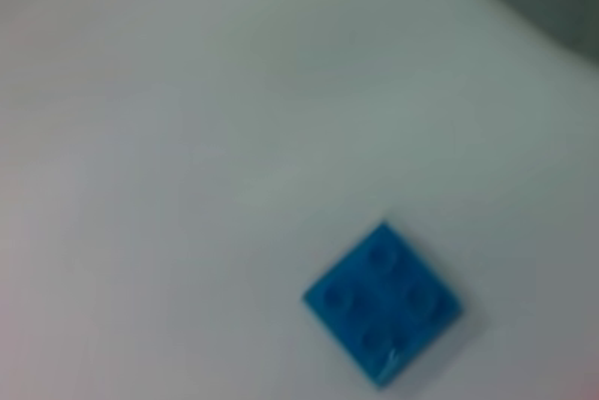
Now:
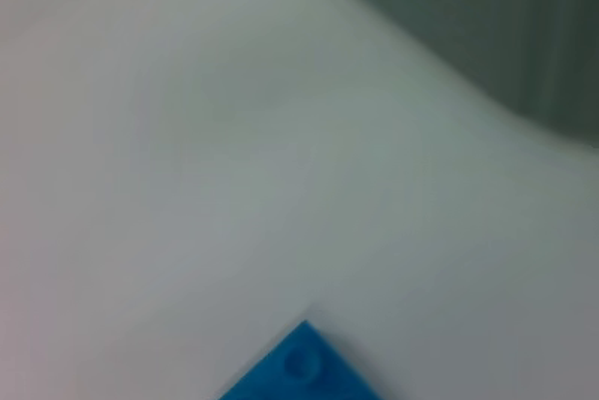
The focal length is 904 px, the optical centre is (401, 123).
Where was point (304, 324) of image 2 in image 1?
[384, 224]
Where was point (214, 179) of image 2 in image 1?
[308, 102]
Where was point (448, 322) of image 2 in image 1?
[504, 227]
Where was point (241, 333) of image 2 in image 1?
[330, 230]
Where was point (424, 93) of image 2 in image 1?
[490, 33]
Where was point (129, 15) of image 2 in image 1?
out of view
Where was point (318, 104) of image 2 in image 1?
[397, 41]
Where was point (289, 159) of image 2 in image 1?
[371, 88]
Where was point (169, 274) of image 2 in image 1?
[271, 181]
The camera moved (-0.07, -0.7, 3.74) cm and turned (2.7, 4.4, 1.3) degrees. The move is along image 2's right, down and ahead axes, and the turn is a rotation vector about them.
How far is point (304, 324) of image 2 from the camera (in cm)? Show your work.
In image 1: (384, 224)
Lens distortion: small
Corrected for the turn = (384, 224) rotated by (-2.7, -4.4, -1.3) degrees = (317, 269)
Parallax in y = 269 - 324 = -55 px
Pixels from centre = 269 - 123 = 146 px
Depth = (focal length · move down - pixels from centre · move ahead) / parallax = (904 · (-0.7) - 146 · 3.74) / (-55) = (-632.8 - 546.04) / (-55) = -1178.84 / (-55) = 21.4 cm
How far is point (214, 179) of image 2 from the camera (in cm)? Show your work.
In image 1: (308, 102)
Lens distortion: small
Corrected for the turn = (308, 102) rotated by (-2.7, -4.4, -1.3) degrees = (237, 148)
Parallax in y = 148 - 179 = -31 px
Pixels from centre = 148 - 123 = 25 px
Depth = (focal length · move down - pixels from centre · move ahead) / parallax = (904 · (-0.7) - 25 · 3.74) / (-31) = (-632.8 - 93.5) / (-31) = -726.3 / (-31) = 23.4 cm
